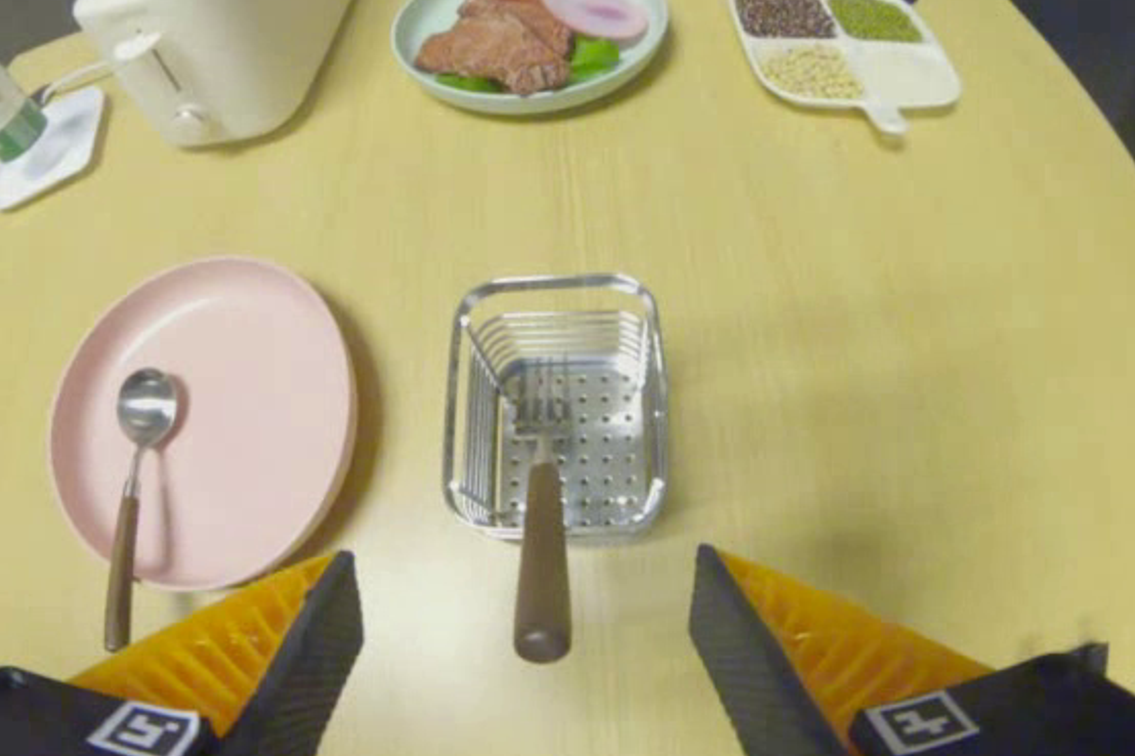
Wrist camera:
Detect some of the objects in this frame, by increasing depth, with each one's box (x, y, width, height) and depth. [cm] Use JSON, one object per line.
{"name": "metal wire basket", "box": [443, 275, 225, 266], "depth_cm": 31.7}
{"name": "pink plate", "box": [47, 256, 307, 334], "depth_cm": 32.4}
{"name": "metal spoon", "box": [104, 369, 76, 283], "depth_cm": 33.3}
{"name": "cooked meat", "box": [414, 6, 156, 88], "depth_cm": 41.6}

